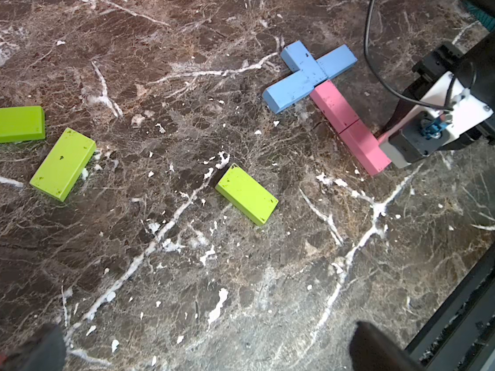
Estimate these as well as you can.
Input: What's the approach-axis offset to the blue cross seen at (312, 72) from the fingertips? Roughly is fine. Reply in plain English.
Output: The remaining forward travel before the fingers are even with the blue cross seen at (312, 72) is 33 cm.
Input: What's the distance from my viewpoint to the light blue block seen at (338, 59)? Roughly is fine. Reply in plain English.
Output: The light blue block seen at (338, 59) is at a depth of 40 cm.
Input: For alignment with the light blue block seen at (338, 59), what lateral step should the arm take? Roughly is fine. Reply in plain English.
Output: To line the gripper up with the light blue block seen at (338, 59), it needs to move 18 cm right.
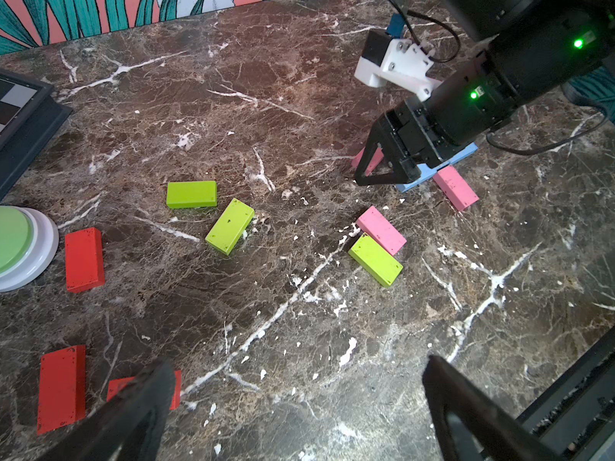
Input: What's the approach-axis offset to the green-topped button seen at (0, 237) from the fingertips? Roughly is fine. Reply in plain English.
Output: The remaining forward travel before the fingers are even with the green-topped button seen at (0, 237) is 16 cm.
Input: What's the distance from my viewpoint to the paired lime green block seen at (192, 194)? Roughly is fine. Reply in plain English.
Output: The paired lime green block seen at (192, 194) is at a depth of 32 cm.
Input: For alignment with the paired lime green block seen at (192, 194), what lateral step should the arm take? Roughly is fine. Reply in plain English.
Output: To line the gripper up with the paired lime green block seen at (192, 194), it needs to move 13 cm left.
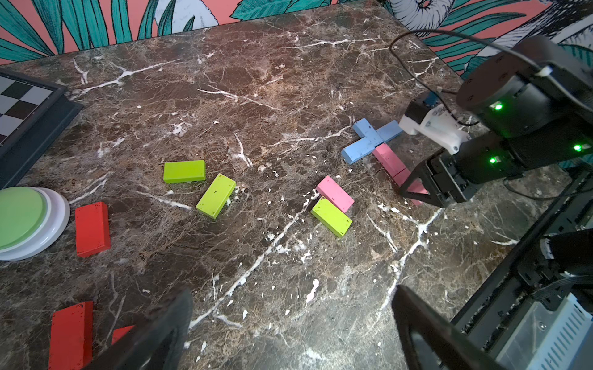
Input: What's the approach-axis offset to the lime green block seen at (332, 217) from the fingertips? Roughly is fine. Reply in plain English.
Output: The remaining forward travel before the fingers are even with the lime green block seen at (332, 217) is 20 cm.
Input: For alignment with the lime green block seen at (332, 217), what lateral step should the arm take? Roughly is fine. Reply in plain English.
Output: To line the gripper up with the lime green block seen at (332, 217), it needs to move 6 cm right.
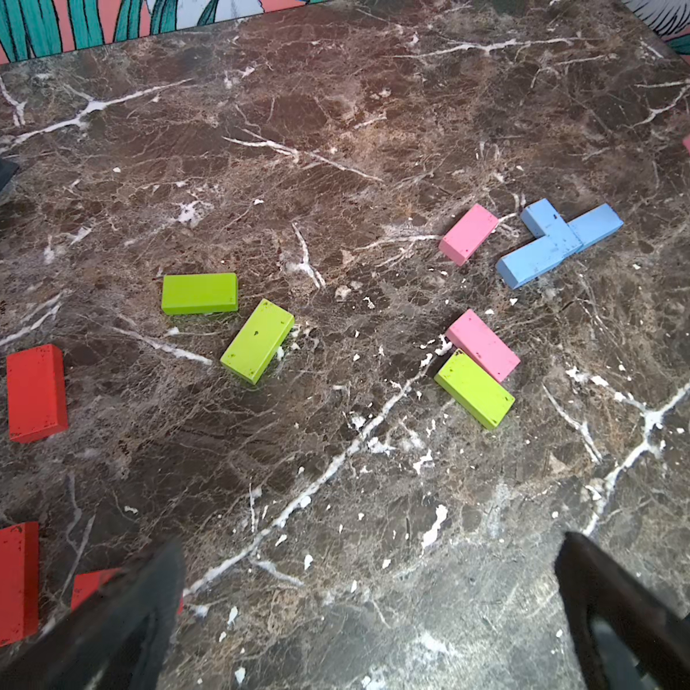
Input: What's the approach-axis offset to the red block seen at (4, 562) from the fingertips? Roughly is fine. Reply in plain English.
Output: The remaining forward travel before the fingers are even with the red block seen at (4, 562) is 9 cm.
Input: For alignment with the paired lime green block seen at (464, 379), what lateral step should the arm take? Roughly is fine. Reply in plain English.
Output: To line the gripper up with the paired lime green block seen at (464, 379), it needs to move 8 cm right.
